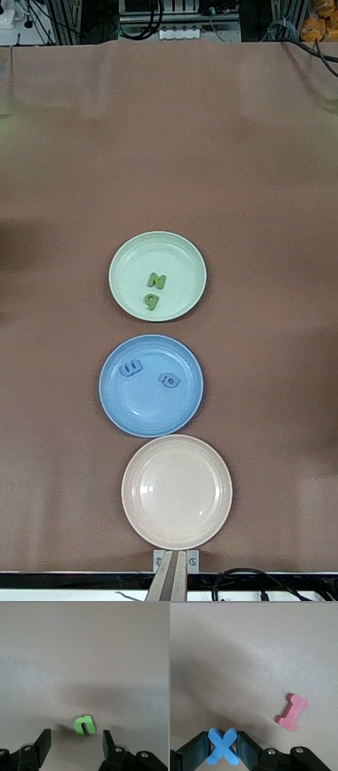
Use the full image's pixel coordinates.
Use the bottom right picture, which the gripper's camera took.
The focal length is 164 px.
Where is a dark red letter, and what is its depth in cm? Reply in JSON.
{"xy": [292, 712], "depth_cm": 14.8}
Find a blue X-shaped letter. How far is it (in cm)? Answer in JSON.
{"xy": [222, 747], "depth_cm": 13.7}
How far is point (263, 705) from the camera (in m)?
0.154
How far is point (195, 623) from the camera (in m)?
0.146
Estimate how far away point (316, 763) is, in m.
0.089
